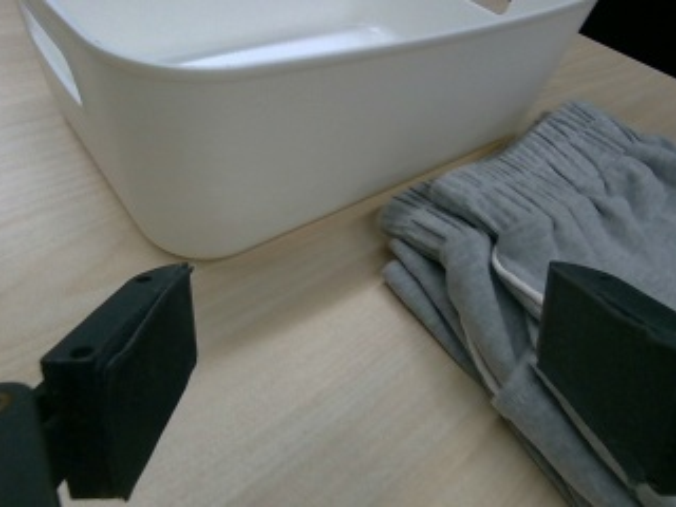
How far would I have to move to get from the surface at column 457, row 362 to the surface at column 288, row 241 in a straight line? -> 9.3 centimeters.
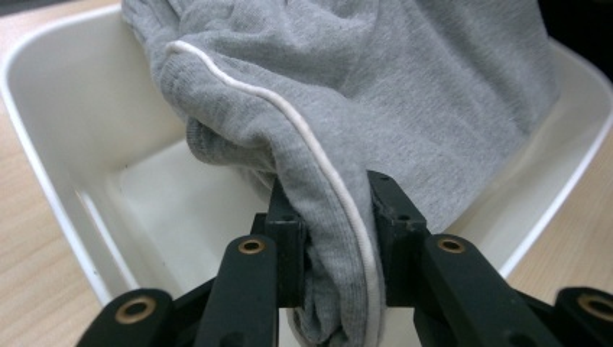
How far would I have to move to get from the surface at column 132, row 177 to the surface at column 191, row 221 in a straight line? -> 5.3 centimeters.
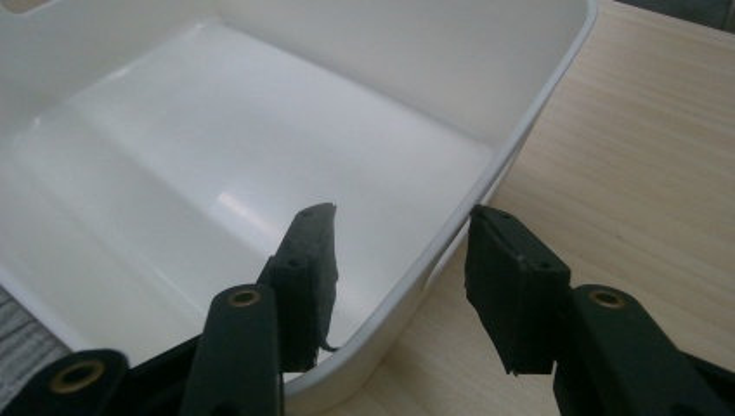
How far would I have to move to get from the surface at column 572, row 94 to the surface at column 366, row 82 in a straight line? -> 14.0 centimeters.
